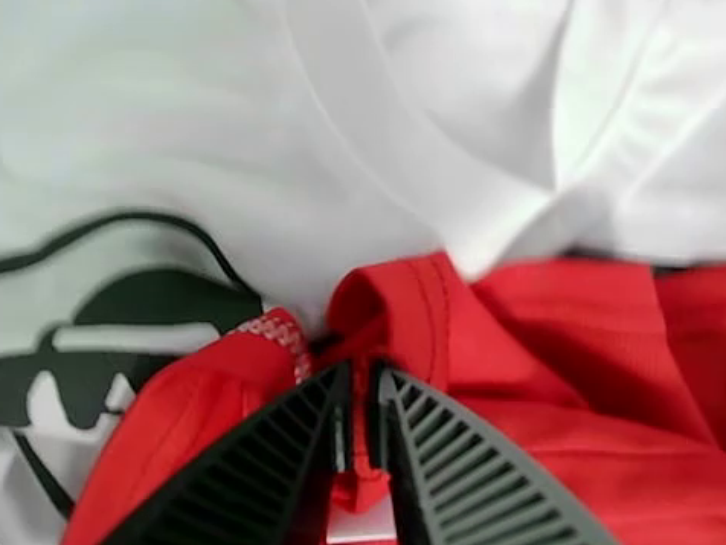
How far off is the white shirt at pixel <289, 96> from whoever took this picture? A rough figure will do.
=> 15 cm
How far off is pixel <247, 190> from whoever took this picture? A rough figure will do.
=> 15 cm
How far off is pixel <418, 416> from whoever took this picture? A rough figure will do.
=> 11 cm
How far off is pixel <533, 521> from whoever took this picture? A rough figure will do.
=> 9 cm
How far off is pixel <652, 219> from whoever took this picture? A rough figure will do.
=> 17 cm
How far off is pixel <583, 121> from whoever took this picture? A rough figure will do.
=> 15 cm
